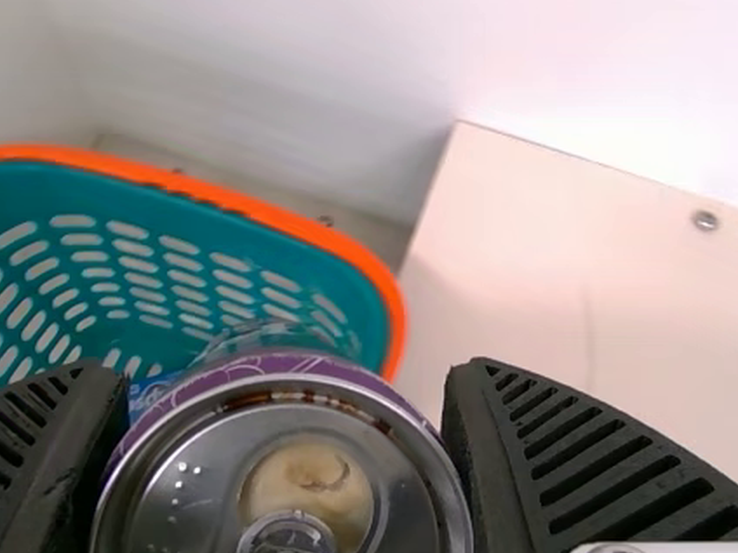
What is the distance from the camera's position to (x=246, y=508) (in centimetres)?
9.5

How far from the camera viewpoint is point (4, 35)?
0.464 metres

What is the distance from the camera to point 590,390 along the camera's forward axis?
384 millimetres

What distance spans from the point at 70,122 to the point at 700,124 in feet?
1.531

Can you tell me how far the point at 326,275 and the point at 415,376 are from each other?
0.075 m

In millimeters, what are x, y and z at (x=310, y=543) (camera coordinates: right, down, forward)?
(-8, 37, 92)

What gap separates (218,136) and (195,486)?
0.484m

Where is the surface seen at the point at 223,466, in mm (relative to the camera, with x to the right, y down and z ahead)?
(-21, 27, 95)

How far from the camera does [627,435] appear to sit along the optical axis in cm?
9.4

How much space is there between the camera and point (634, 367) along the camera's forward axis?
1.287 ft

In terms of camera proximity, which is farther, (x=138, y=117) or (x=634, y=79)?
(x=138, y=117)

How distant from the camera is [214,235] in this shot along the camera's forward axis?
15.38 inches

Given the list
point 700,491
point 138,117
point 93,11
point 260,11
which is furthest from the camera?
point 138,117

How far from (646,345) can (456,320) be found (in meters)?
0.111

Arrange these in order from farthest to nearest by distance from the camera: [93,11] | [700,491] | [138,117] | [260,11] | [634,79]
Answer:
[138,117]
[93,11]
[260,11]
[634,79]
[700,491]

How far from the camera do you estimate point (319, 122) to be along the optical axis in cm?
49.9

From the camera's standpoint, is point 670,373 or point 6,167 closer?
point 6,167

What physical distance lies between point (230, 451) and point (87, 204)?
0.340m

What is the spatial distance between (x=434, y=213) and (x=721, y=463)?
0.705 feet

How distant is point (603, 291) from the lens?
0.414 metres

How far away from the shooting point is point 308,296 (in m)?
0.401

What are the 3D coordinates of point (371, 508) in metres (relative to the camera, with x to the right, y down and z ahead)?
(0.000, 0.034, 0.097)

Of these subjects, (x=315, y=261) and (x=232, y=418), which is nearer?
(x=232, y=418)
